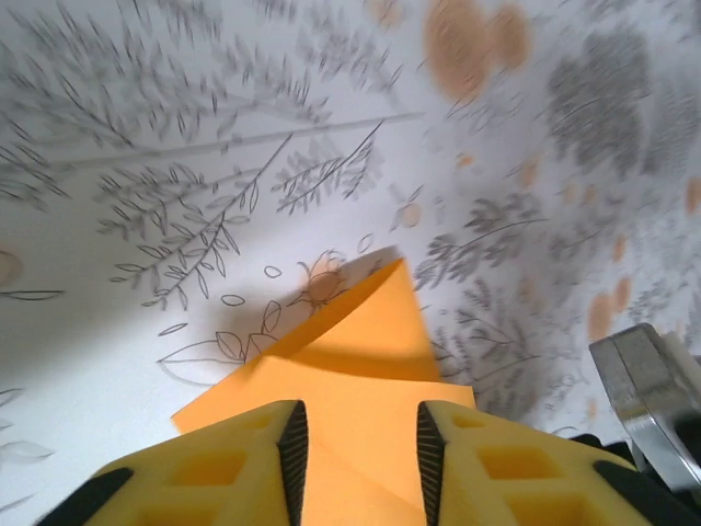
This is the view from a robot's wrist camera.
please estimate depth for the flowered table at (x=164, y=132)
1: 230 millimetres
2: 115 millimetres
2

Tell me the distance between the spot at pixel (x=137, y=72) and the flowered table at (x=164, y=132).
16 millimetres.

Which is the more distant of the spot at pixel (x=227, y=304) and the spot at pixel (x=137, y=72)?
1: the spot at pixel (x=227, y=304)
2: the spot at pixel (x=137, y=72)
1

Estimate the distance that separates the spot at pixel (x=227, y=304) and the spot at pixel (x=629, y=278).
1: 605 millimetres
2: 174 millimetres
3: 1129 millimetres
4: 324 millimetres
4

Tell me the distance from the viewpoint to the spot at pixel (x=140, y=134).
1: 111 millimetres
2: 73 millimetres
1

